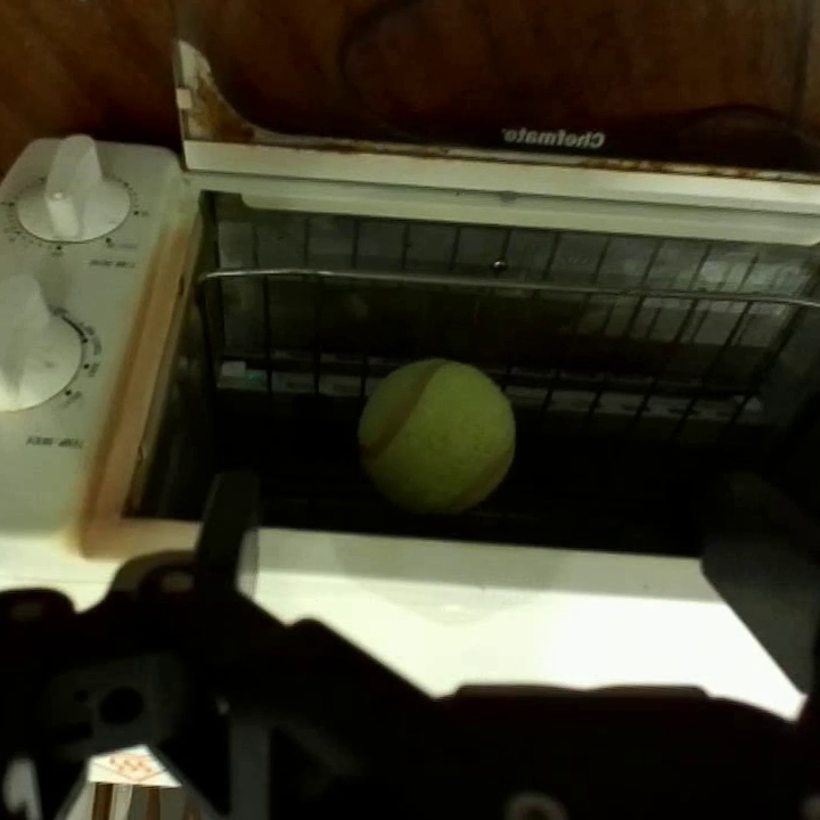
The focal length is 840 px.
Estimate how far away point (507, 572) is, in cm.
22.8
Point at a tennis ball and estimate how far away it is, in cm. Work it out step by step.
Location: (434, 431)
Opposite edges: (381, 492), (491, 381)
Size in pixels = √((491 − 381)² + (492 − 381)²) = 156 px
Physical size ≈ 6.2 cm
Distance from the camera = focal length × physical size ÷ size in pixels = 840 × 6.2 ÷ 156 = 33.4 cm
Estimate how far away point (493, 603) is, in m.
0.229
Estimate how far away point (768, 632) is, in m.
0.138
